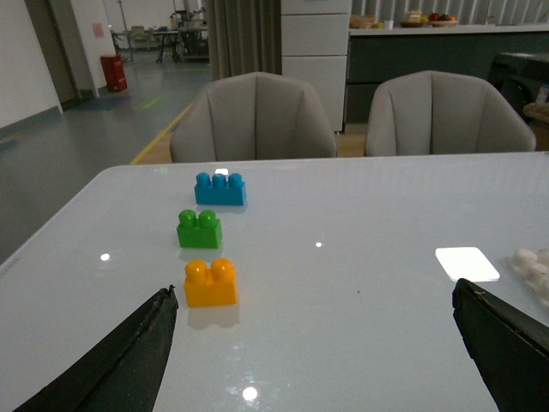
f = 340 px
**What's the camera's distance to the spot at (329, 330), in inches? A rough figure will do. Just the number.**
16

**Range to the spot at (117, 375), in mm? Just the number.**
69

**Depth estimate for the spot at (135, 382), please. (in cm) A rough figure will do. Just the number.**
8

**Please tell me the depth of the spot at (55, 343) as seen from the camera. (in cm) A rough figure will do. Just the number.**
41

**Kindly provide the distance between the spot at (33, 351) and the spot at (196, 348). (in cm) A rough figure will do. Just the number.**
19

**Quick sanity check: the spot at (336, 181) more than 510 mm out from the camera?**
yes

